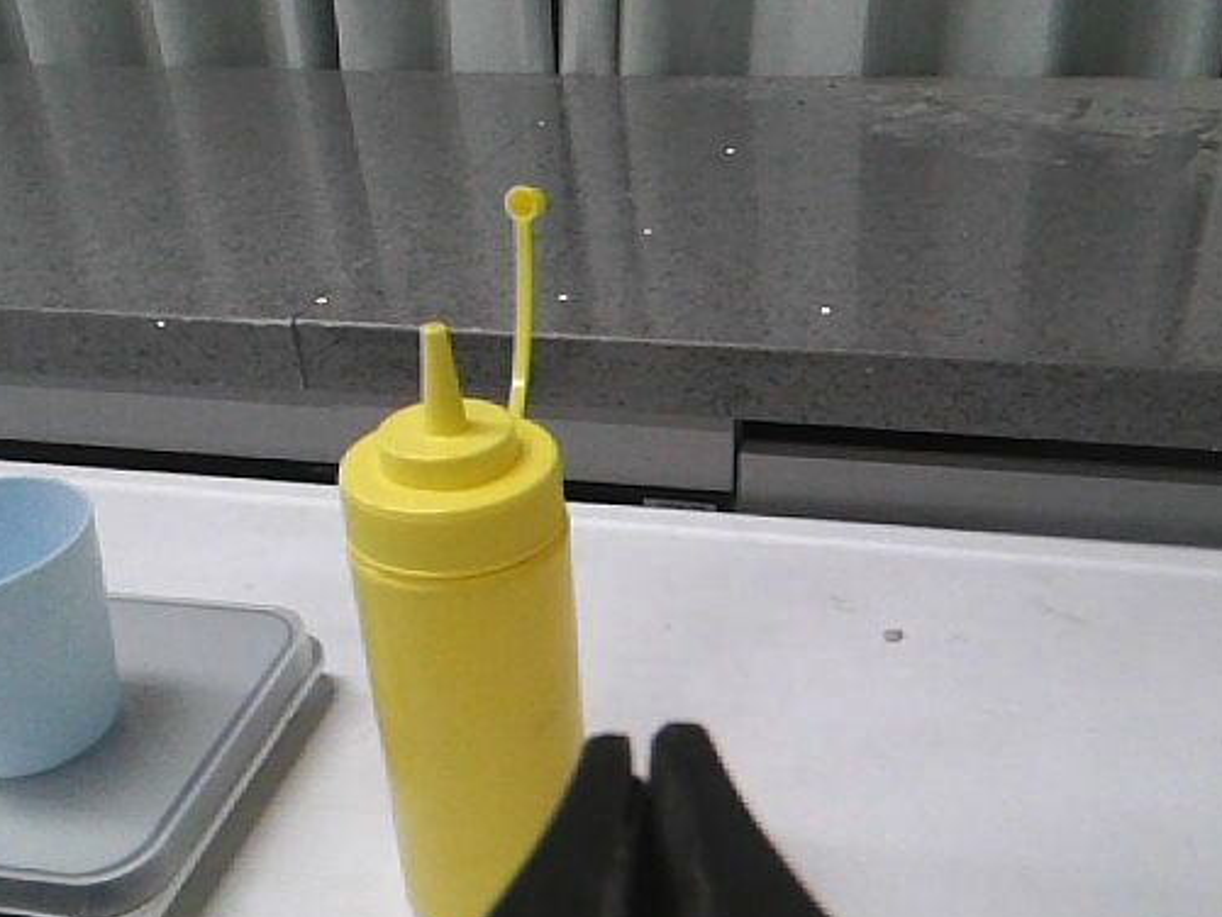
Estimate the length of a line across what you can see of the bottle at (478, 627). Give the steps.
Physical size ≈ 5.9 cm
Endpoints: (365, 644), (573, 614)
Size in pixels = sqrt((573 - 365)^2 + (644 - 614)^2) = 210 px
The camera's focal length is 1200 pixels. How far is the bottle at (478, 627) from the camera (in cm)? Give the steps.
Depth = focal length * physical size / size in pixels = 1200 * 5.9 / 210 = 33.7 cm
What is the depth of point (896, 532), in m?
0.596
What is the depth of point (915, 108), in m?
0.966
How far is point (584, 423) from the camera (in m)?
0.614
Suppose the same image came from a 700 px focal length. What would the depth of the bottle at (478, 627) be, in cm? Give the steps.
Depth = focal length * physical size / size in pixels = 700 * 5.9 / 210 = 19.7 cm
